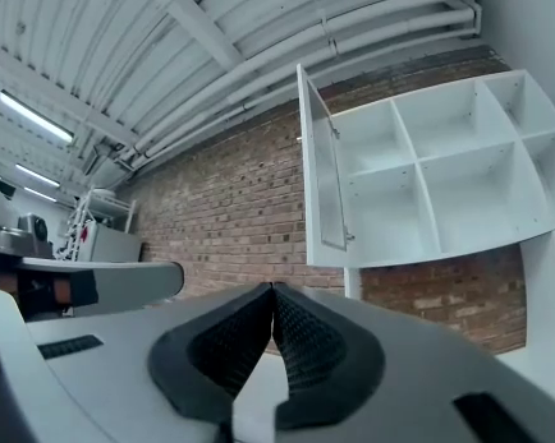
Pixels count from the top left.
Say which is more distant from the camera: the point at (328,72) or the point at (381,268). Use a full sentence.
Of the point at (328,72) and the point at (381,268), the camera is farther from the point at (328,72).

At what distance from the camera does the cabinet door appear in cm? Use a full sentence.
The cabinet door appears at a camera distance of 50.9 centimeters.

